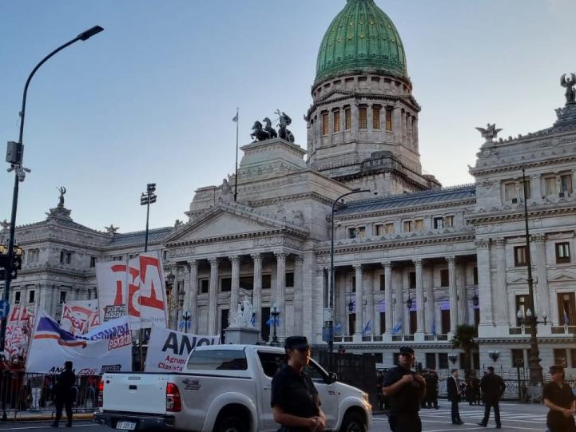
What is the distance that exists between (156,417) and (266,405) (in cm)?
225

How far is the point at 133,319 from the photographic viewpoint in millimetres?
20887

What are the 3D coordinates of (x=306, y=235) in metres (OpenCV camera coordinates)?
(1.64, 1.77, 63.09)

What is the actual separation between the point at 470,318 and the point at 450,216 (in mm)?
8925

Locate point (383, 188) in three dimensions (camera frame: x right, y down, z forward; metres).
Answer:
(10.30, -3.04, 75.75)

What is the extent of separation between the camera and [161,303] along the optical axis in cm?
2152

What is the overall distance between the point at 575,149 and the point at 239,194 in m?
32.3

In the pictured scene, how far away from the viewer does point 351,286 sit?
6343cm

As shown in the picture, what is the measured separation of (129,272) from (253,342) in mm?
12992

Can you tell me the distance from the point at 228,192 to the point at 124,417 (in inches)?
2248

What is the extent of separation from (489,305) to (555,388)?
40.6 meters

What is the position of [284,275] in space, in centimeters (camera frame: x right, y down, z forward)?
(-33, 543, 6190)

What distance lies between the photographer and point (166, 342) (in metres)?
18.5

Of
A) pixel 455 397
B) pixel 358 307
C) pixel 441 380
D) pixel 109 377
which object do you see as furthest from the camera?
pixel 358 307

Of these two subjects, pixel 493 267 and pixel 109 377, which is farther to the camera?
pixel 493 267

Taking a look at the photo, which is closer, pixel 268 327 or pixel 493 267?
pixel 493 267

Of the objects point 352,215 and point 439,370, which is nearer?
point 439,370

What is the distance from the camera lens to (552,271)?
5035cm

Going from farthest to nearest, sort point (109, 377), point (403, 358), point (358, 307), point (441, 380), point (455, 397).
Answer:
point (358, 307)
point (441, 380)
point (455, 397)
point (109, 377)
point (403, 358)

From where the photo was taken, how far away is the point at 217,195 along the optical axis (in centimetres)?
7244

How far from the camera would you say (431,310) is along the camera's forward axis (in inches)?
2320

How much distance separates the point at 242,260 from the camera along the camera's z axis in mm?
65724

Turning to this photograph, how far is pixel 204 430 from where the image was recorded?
451 inches
